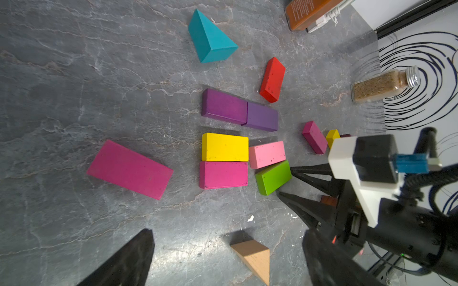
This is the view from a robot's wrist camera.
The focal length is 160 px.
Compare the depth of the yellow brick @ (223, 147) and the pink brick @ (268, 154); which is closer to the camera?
The yellow brick.
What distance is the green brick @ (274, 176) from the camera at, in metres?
0.232 m.
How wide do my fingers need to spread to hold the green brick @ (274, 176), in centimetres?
3.4 cm.
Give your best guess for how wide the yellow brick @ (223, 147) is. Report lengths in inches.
1.2 in.
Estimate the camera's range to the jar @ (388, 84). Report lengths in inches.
14.6 in.
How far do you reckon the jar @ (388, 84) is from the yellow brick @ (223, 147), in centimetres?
44.3 cm.
